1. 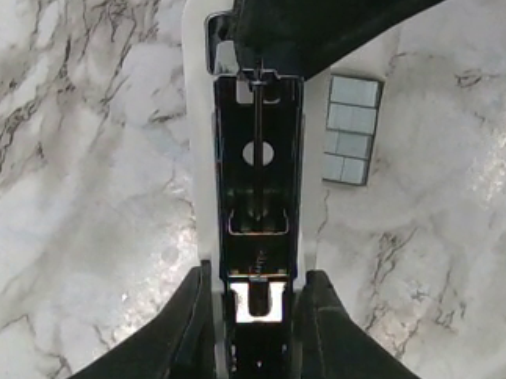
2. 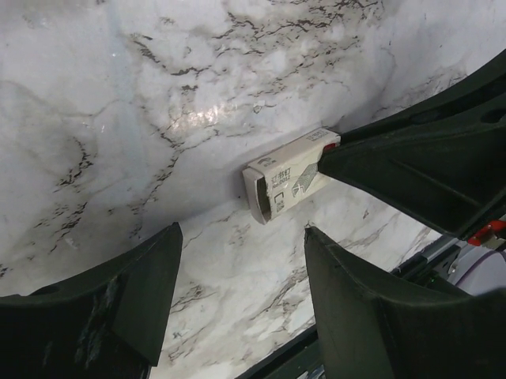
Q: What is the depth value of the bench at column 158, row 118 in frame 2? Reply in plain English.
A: The bench at column 158, row 118 in frame 2 has a depth from the camera of 12.5 cm.
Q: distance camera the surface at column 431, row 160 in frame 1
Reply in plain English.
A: As far as I can tell, the surface at column 431, row 160 in frame 1 is 30.3 cm from the camera.
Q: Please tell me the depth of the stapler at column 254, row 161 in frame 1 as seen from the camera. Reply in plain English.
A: The stapler at column 254, row 161 in frame 1 is at a depth of 12.1 cm.
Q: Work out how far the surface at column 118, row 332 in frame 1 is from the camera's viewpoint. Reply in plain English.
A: The estimated depth of the surface at column 118, row 332 in frame 1 from the camera is 31.2 cm.
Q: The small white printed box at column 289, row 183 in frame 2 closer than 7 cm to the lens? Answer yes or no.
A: no
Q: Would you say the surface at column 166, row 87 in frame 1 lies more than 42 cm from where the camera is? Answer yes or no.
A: no
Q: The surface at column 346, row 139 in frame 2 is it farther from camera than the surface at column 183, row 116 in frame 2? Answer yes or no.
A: yes
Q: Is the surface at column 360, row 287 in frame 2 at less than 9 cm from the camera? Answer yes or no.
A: yes
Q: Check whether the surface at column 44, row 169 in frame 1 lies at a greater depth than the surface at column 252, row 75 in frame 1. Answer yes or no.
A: yes
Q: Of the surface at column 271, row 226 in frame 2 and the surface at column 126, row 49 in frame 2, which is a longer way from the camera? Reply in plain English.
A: Ranking the surface at column 271, row 226 in frame 2 and the surface at column 126, row 49 in frame 2 by depth, the farther comes out as the surface at column 271, row 226 in frame 2.
